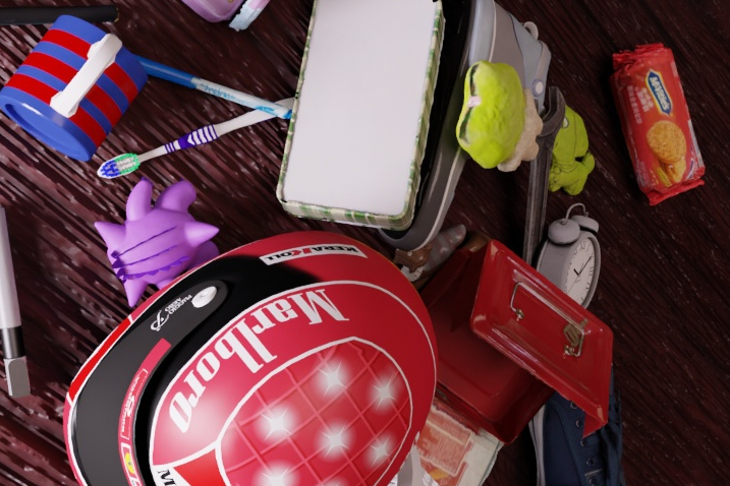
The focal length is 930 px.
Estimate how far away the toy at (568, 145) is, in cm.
98.3
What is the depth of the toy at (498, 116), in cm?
82.6
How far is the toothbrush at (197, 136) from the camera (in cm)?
76.9
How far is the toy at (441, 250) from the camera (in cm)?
88.9
